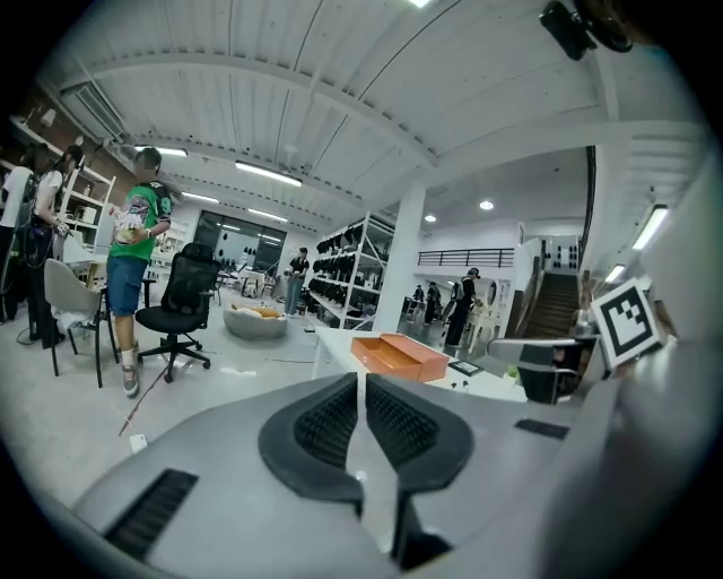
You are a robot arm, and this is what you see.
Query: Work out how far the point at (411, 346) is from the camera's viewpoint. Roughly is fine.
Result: 0.61 m
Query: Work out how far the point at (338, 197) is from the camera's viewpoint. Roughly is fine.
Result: 3.39 m
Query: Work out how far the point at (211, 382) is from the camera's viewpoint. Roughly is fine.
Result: 1.06 m
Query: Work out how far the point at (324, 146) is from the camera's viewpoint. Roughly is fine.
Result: 2.14 m
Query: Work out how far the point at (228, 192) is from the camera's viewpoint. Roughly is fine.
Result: 3.87 m
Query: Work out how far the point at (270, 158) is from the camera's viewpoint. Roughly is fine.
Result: 2.54 m
